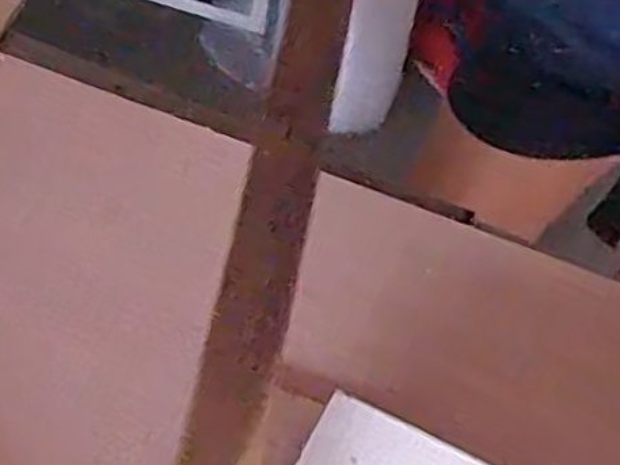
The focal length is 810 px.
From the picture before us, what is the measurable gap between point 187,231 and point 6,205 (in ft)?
0.290

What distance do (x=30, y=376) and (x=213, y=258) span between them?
9.4 cm

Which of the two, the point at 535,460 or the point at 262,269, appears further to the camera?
the point at 535,460

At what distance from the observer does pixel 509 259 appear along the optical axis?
1.194 feet

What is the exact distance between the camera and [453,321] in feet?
1.159

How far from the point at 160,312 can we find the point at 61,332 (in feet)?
0.143

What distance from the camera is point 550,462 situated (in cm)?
33.8

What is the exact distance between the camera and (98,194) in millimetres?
378

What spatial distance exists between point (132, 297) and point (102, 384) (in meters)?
0.043

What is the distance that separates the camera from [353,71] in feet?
1.167

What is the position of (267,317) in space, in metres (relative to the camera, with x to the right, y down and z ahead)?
(-0.015, 0.028, 0.268)

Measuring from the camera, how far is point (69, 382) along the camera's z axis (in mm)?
325

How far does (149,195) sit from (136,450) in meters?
0.121

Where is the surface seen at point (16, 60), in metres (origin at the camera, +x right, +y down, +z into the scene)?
(-0.156, -0.092, 0.412)

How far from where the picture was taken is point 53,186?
0.378 metres

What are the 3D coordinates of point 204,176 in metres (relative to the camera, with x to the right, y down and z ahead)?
(-0.051, -0.026, 0.382)

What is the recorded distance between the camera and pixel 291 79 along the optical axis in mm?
443

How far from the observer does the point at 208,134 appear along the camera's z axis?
0.393m

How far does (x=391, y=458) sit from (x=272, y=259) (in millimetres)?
78
